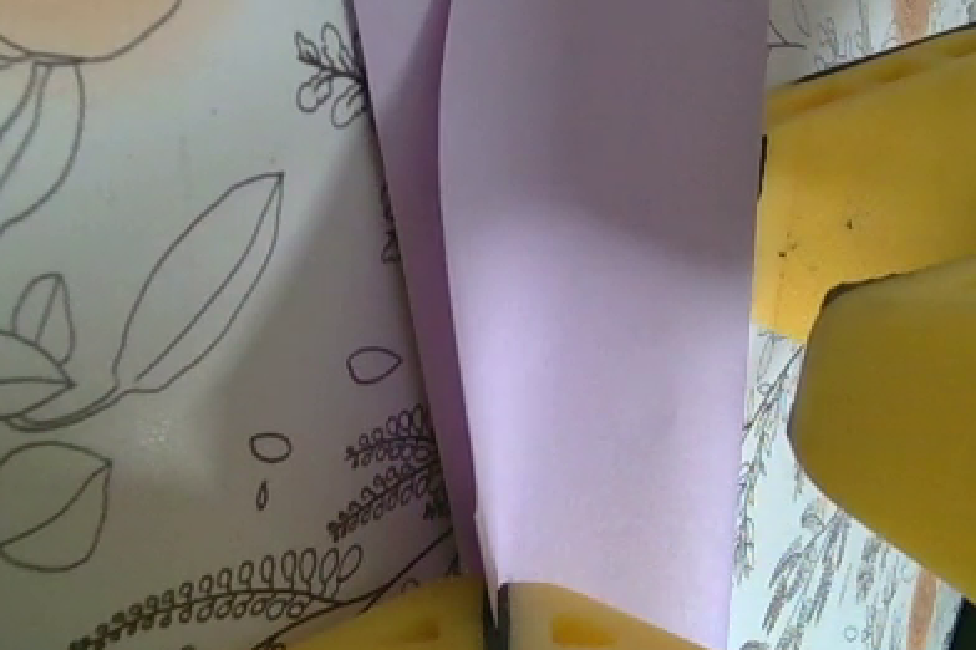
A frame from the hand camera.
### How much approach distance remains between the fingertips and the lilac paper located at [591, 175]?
0.027 m.

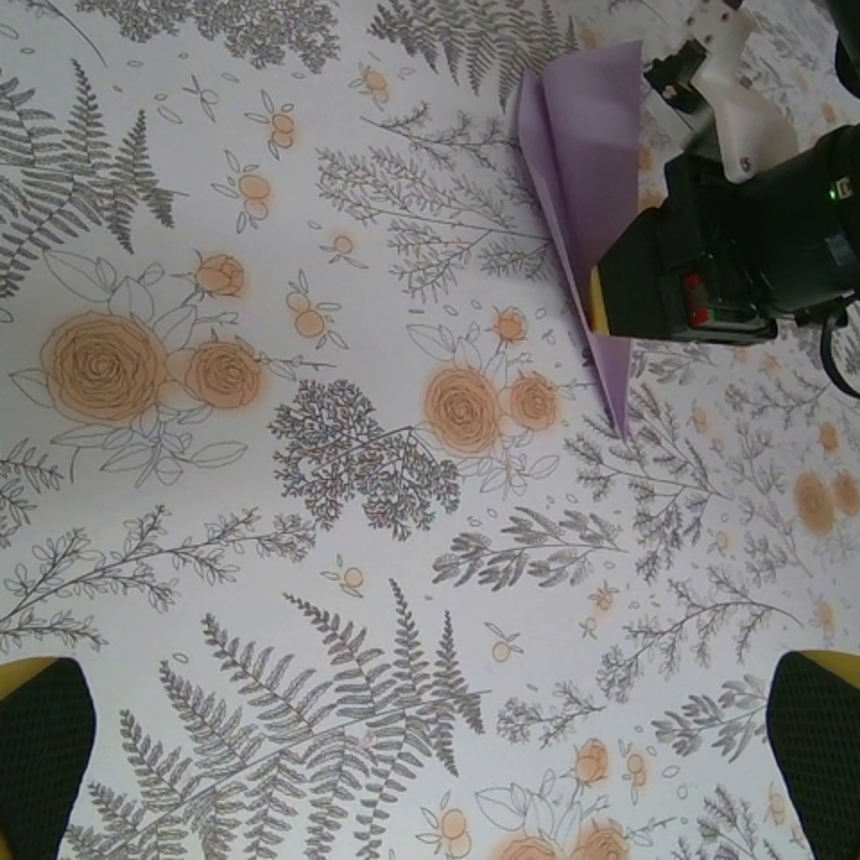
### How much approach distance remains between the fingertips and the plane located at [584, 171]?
0.333 m.

